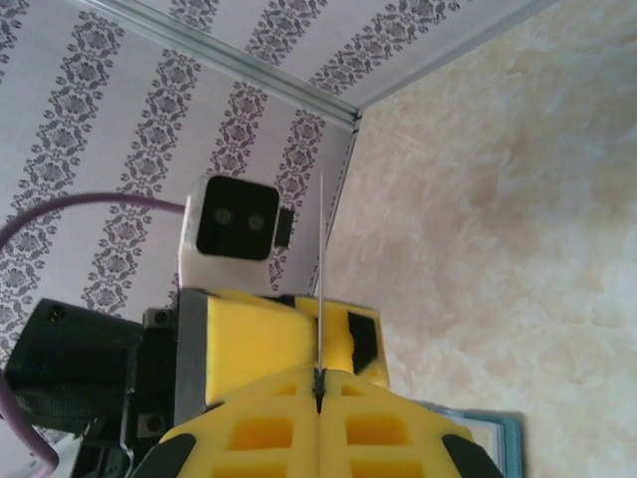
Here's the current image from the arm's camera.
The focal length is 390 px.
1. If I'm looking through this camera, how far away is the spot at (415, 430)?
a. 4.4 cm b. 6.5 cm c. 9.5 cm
b
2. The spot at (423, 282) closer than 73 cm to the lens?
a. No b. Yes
b
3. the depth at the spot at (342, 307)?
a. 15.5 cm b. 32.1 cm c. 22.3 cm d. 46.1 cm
a
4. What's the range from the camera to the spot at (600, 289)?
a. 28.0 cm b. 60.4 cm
a
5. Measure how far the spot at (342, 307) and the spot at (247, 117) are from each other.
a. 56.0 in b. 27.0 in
b
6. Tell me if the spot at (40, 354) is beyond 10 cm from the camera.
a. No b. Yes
b
